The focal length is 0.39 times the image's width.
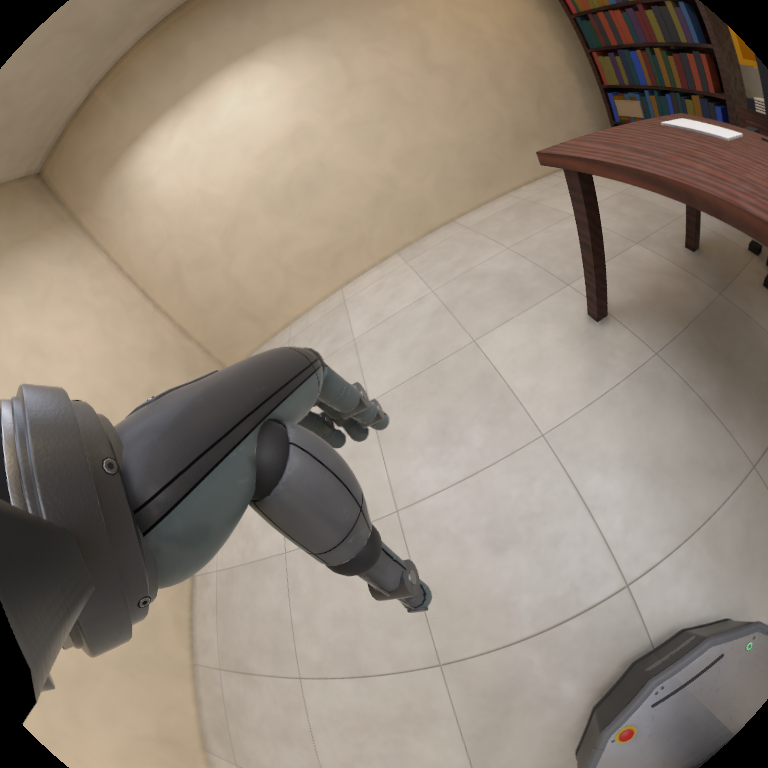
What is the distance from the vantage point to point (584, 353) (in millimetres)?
1020

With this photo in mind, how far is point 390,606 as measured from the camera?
0.829 m

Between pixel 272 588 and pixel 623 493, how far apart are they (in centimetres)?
144.1

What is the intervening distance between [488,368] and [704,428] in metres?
0.934

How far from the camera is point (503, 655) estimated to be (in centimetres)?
56.1

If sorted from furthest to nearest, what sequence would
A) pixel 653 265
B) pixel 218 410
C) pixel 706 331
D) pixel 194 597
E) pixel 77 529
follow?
1. pixel 194 597
2. pixel 653 265
3. pixel 706 331
4. pixel 218 410
5. pixel 77 529

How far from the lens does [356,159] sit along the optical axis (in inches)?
74.13

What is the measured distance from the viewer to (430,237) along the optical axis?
236.7 cm

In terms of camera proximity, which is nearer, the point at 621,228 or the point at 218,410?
the point at 218,410

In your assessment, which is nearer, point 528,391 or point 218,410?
point 218,410

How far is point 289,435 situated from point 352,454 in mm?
1305

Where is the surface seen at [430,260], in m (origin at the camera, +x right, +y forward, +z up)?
(0.349, 2.098, 0.926)

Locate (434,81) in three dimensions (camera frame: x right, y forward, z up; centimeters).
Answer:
(40.2, 148.8, 241.1)

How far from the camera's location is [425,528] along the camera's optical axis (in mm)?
962

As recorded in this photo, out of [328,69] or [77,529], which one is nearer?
[77,529]

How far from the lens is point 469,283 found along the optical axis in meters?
1.681

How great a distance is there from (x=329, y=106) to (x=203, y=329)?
2.282m

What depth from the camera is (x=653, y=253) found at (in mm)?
1045

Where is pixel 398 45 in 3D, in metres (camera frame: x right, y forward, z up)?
(0.112, 1.230, 2.614)

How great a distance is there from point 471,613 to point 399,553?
1.118 ft

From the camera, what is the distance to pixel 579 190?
67.7cm

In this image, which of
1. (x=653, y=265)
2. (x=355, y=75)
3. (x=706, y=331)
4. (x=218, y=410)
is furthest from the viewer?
(x=355, y=75)

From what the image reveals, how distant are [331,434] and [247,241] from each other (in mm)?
2506
